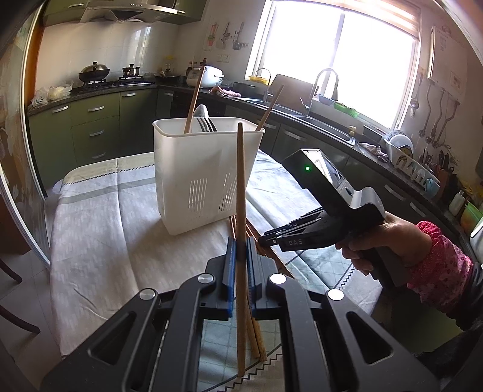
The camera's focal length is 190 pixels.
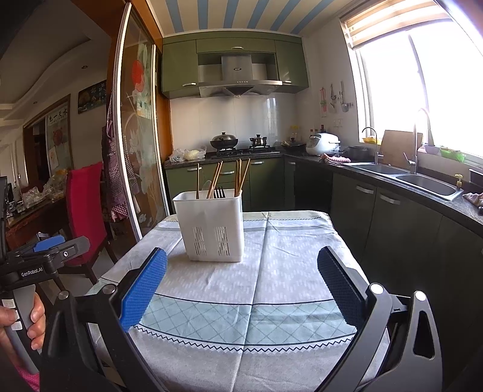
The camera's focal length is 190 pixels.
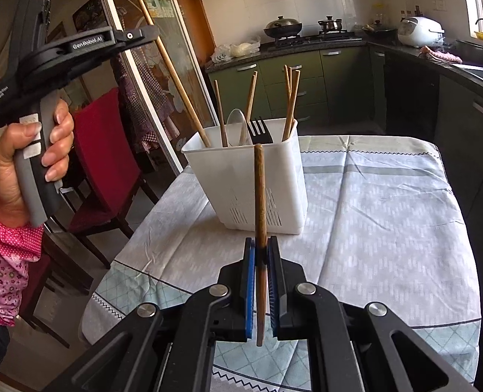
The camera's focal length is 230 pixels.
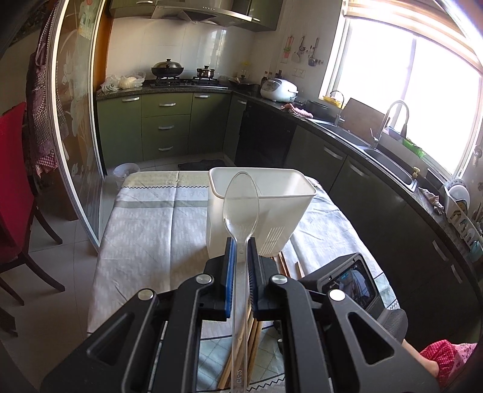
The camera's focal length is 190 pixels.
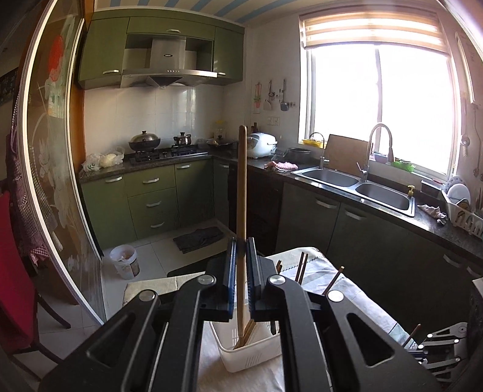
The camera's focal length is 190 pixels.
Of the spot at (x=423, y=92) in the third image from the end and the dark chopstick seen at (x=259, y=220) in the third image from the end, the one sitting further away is the spot at (x=423, y=92) in the third image from the end.
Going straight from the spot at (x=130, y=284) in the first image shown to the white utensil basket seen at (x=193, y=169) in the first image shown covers 16.6 centimetres.
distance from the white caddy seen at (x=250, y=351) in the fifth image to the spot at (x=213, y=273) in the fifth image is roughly 18.9 centimetres
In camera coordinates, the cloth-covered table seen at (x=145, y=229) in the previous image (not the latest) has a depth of 32.8 centimetres.
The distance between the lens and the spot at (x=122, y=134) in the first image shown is 140.1 centimetres.
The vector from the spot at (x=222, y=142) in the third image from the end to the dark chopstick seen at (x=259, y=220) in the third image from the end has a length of 20.6 centimetres.
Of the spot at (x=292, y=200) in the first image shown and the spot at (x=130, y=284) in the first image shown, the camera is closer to the spot at (x=130, y=284) in the first image shown.
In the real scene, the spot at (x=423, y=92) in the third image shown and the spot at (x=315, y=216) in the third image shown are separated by 103.4 centimetres, point to point.
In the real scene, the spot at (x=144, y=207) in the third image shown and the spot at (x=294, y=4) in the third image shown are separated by 226.0 centimetres, point to point.
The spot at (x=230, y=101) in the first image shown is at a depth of 106.4 centimetres.
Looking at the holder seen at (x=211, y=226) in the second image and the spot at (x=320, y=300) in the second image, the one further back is the holder seen at (x=211, y=226) in the second image.
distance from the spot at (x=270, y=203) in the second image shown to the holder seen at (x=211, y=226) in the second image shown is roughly 176.6 centimetres
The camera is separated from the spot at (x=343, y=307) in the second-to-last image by 5.6 centimetres.
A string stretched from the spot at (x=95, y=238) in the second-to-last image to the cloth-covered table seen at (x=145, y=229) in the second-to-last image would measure 86.8 centimetres.
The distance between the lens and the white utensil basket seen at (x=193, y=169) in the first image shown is 20.9 centimetres.
